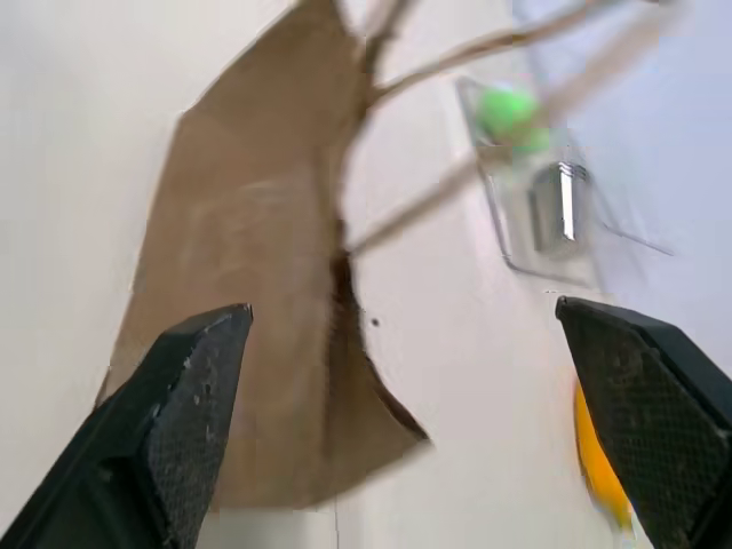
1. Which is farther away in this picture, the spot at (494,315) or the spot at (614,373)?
the spot at (494,315)
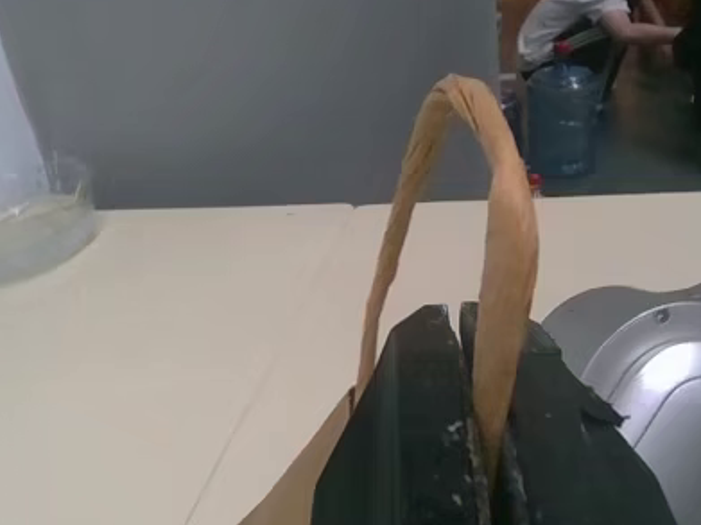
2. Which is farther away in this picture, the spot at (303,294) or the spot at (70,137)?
the spot at (70,137)
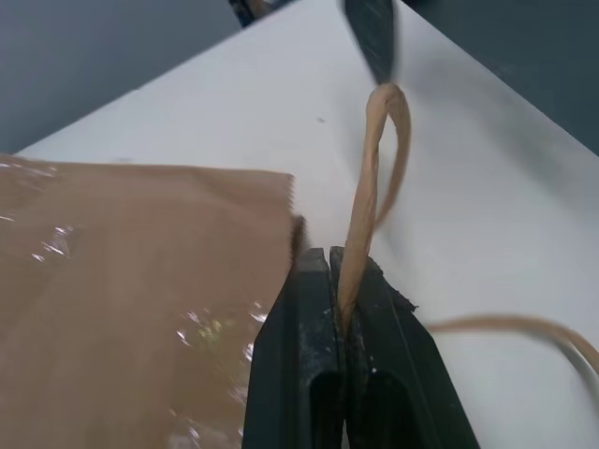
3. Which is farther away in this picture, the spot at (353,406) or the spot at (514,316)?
the spot at (514,316)
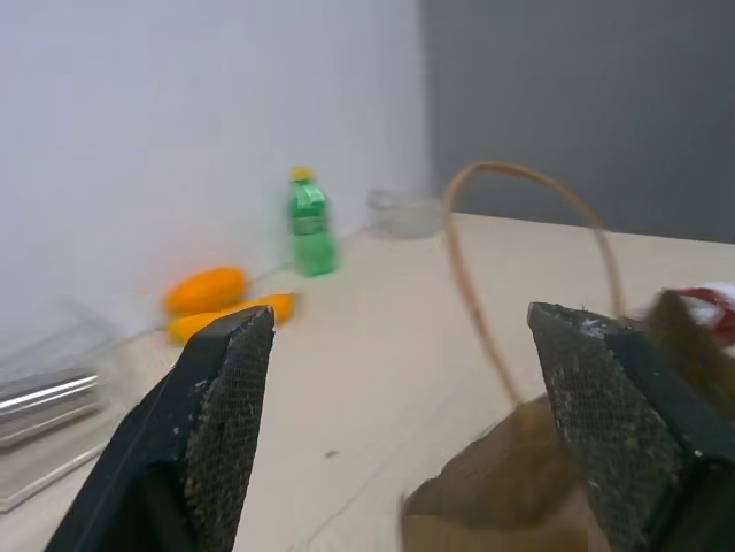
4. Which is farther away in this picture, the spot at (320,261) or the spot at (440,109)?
the spot at (440,109)
